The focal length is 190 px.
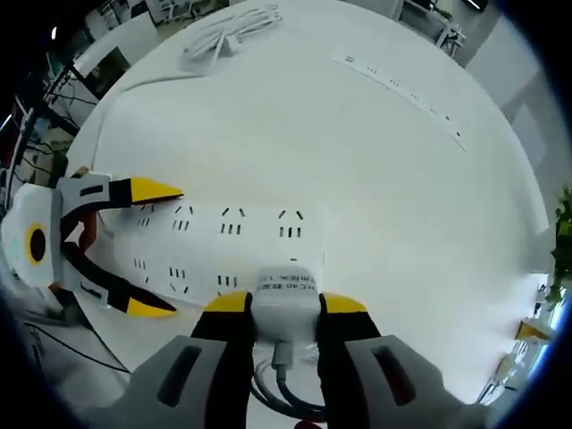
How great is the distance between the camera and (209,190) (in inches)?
6.96

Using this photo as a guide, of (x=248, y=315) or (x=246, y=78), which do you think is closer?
(x=248, y=315)

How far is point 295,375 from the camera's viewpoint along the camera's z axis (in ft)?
0.46

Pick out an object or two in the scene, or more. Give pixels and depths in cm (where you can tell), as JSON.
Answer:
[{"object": "white charger", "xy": [286, 299], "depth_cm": 8.6}, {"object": "coiled white cable", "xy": [228, 31]}]

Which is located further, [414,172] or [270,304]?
[414,172]

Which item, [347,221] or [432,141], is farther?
[432,141]

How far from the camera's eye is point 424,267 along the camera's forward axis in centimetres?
16.3

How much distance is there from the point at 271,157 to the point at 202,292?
141 millimetres

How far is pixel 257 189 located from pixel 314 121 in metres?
0.10

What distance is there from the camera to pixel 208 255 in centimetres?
13.8

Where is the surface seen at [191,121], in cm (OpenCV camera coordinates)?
(-11.7, -11.4, 19.4)

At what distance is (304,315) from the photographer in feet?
0.27

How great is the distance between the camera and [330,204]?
0.17 m

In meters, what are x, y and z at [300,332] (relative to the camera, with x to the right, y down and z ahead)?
(0.007, 0.060, 0.081)

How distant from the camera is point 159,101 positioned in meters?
0.20

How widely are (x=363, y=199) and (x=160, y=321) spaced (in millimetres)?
254

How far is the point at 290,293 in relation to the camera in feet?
0.30

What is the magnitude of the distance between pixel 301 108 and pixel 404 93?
188 mm
